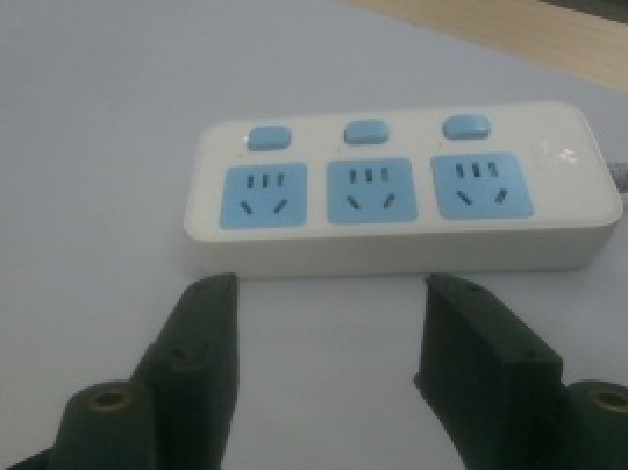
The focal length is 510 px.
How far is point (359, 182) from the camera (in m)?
0.203
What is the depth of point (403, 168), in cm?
20.5
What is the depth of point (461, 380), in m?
0.084
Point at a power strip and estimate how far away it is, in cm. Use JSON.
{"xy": [468, 189], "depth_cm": 19.5}
